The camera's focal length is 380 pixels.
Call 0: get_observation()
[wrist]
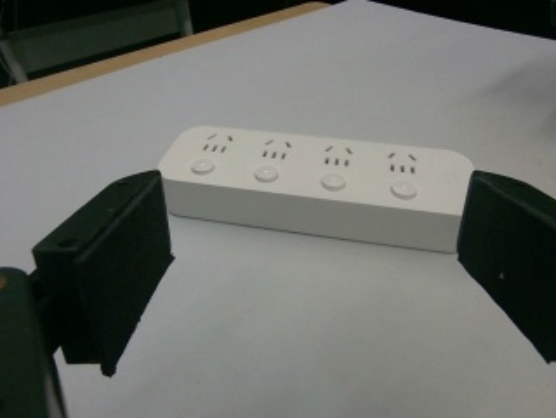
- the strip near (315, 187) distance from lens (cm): 22.9
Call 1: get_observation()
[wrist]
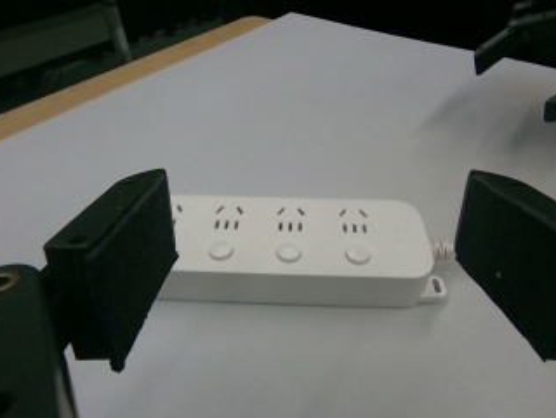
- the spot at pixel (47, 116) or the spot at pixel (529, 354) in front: spot at pixel (529, 354)
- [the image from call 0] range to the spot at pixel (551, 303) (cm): 7.3
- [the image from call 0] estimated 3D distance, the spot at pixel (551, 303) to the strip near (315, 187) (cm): 16.3
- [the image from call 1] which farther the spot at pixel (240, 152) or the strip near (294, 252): spot at pixel (240, 152)
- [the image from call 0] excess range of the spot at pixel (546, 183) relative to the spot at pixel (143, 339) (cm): 8.4
